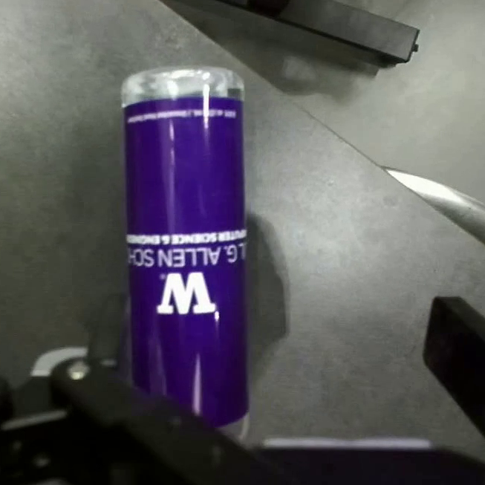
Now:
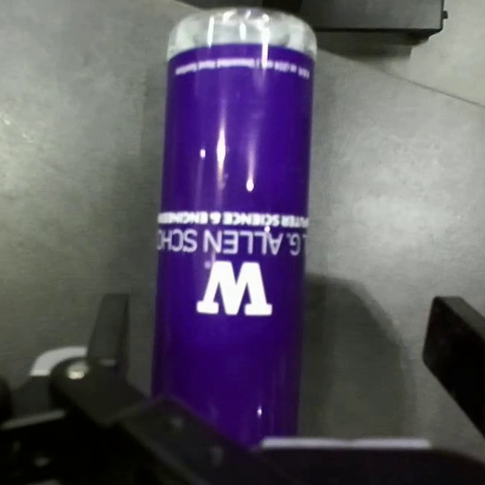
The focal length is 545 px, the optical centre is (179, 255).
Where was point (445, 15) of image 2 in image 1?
[415, 48]
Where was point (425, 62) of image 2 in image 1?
[386, 85]
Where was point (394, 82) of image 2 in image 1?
[312, 123]
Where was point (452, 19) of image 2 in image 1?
[420, 54]
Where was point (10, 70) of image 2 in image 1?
[0, 18]
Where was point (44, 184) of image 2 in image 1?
[8, 125]
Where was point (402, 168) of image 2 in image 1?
[300, 193]
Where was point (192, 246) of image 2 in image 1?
moved
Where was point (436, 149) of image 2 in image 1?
[329, 185]
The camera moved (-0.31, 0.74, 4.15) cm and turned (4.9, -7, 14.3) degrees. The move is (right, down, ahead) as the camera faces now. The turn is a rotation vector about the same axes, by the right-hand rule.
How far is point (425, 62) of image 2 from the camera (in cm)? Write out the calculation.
In image 1: (386, 85)
Lens distortion: small
Corrected for the turn = (386, 85) rotated by (-4.9, 7, -14.3) degrees = (414, 73)
Parallax in x = 414 - 425 = -11 px
Pixels from centre = 414 - 179 = 235 px
Depth = (focal length × move right - pixels from centre × move ahead) / parallax = (545 × (-0.31) - 235 × 4.15) / (-11) = (-168.95 - 975.25) / (-11) = -1144.2 / (-11) = 104.0 cm
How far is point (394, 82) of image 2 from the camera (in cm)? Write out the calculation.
In image 1: (312, 123)
Lens distortion: small
Corrected for the turn = (312, 123) rotated by (-4.9, 7, -14.3) degrees = (349, 130)
Parallax in y = 130 - 82 = 48 px
Pixels from centre = 130 - 255 = -125 px
Depth = (focal length × move down - pixels from centre × move ahead) / parallax = (545 × 0.74 - (-125) × 4.15) / 48 = (403.3 - (-518.75)) / 48 = 922.05 / 48 = 19.2 cm
